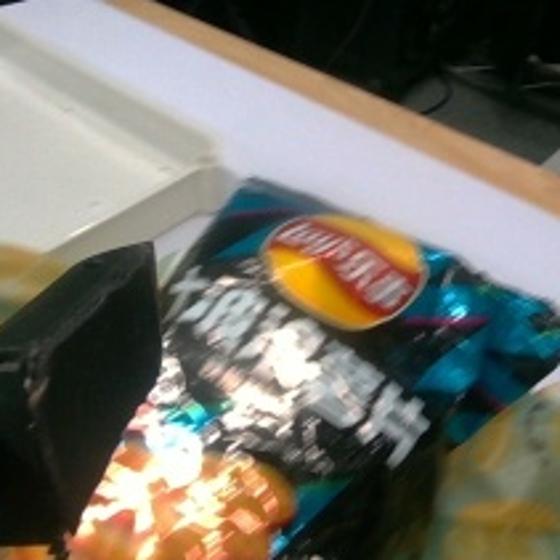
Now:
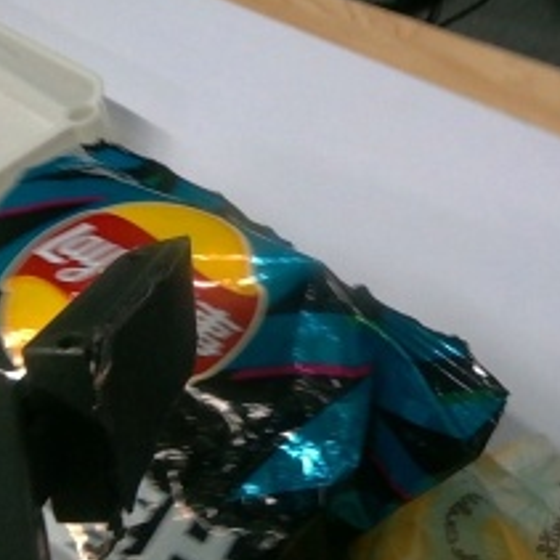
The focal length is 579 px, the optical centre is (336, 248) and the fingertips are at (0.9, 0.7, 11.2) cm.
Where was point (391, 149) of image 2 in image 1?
[428, 210]
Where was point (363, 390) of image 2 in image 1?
[483, 332]
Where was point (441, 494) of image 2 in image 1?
[522, 405]
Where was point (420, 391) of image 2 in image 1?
[519, 332]
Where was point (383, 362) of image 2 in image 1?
[496, 315]
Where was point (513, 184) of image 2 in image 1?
[519, 241]
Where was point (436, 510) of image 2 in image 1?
[518, 415]
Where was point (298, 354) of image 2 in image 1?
[443, 308]
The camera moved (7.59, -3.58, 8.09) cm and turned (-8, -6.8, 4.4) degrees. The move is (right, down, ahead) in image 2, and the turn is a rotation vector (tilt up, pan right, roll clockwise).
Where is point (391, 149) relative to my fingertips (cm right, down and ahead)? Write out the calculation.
Match in image 1: (428, 210)
Lens distortion: small
With the camera's turn undone = (428, 210) rotated by (8, 6.8, -4.4) degrees = (496, 115)
Shift in x = 496 - 391 = 105 px
Pixels from centre = 496 - 336 = 160 px
Depth = (focal length * move right - pixels from centre * move ahead) / shift = (579 * 7.59 - 160 * 8.09) / 105 = (4394.61 - 1294.4) / 105 = 3100.21 / 105 = 29.5 cm
Right of the camera = (x - centre x) * depth / focal length = (391 - 336) * 29.5 / 579 = 2.8 cm
Down from the camera = (y - centre y) * depth / focal length = (149 - 248) * 29.5 / 579 = -5.0 cm
Offset = (right, down, depth) - fingertips = (2.8, -5.0, 29.5) - (0.9, 0.7, 11.2) = (1.9, -5.7, 18.3) cm
Between the fingers? no
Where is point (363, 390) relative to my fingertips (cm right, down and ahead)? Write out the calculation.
Match in image 1: (483, 332)
Lens distortion: small
With the camera's turn undone = (483, 332) rotated by (8, 6.8, -4.4) degrees = (560, 238)
Shift in x = 560 - 363 = 197 px
Pixels from centre = 560 - 336 = 224 px
Depth = (focal length * move right - pixels from centre * move ahead) / shift = (579 * 7.59 - 224 * 8.09) / 197 = (4394.61 - 1812.16) / 197 = 2582.45 / 197 = 13.1 cm
Right of the camera = (x - centre x) * depth / focal length = (363 - 336) * 13.1 / 579 = 0.6 cm
Down from the camera = (y - centre y) * depth / focal length = (390 - 248) * 13.1 / 579 = 3.2 cm
Offset = (right, down, depth) - fingertips = (0.6, 3.2, 13.1) - (0.9, 0.7, 11.2) = (-0.3, 2.5, 1.9) cm
Between the fingers? no
